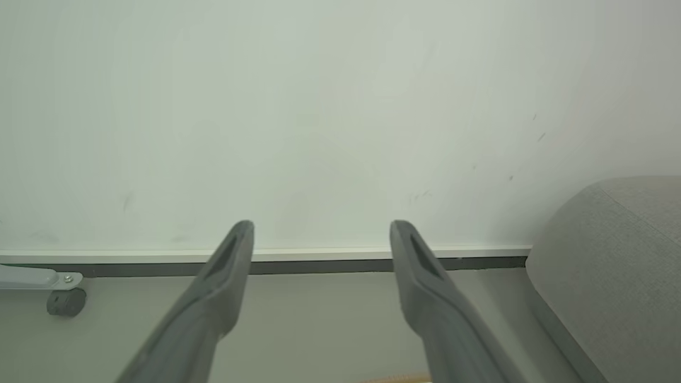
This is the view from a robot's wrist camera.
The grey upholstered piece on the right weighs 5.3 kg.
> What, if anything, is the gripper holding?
Nothing
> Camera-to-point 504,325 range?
28.2 inches
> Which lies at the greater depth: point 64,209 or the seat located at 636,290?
Point 64,209
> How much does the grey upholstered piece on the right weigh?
5.3 kg
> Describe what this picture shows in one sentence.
Two grey gripper fingers point toward a scuffed white wall with a dark strip along its base, with a caster wheel on a pale leg at the left and a rounded grey upholstered piece at the right.
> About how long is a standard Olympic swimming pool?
A standard Olympic swimming pool is 50 metres long.
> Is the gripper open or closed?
Open
